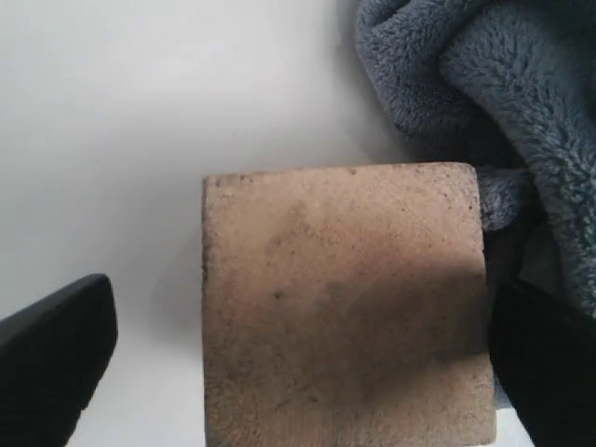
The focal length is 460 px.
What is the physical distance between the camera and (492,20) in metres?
0.168

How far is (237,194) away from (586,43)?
0.131 m

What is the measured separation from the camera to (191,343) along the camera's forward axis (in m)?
0.197

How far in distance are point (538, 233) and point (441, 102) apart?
0.066 metres

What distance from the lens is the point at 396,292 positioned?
124mm

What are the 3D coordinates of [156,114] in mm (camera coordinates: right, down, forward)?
(-61, -40, 201)

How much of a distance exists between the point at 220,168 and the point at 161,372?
91 millimetres

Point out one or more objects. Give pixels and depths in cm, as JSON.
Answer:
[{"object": "white table", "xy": [140, 140], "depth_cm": 20.0}, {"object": "towel", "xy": [484, 85], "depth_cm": 16.1}, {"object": "wooden cube", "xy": [345, 297], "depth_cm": 12.3}]

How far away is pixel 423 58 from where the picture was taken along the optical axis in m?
0.181

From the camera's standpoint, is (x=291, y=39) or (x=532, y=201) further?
(x=291, y=39)

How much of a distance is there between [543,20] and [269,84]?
4.28 inches

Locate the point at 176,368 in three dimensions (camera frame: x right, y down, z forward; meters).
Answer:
(-0.051, 0.069, 0.196)

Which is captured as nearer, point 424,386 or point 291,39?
point 424,386

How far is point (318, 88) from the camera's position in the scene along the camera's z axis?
208mm

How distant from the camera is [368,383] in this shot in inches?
4.80

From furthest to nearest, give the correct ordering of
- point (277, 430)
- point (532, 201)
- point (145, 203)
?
point (145, 203) > point (532, 201) > point (277, 430)

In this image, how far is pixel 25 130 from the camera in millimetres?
196

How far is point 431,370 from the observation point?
0.405 feet
